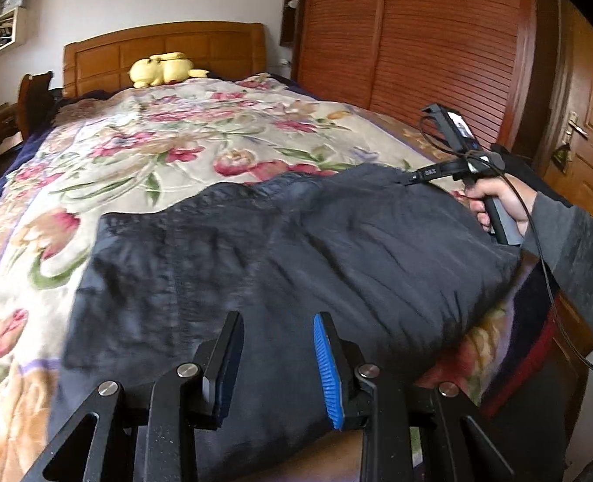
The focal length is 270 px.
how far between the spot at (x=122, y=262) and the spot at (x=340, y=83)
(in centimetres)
Approximately 142.5cm.
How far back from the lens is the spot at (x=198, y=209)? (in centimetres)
Approximately 31.4cm.
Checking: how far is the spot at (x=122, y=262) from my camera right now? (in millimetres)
It's about 213mm away.
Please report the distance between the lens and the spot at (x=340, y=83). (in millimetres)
Its depth is about 1269mm.
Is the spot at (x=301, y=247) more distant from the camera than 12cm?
yes
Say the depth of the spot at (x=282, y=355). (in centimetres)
It's about 14.7cm away.
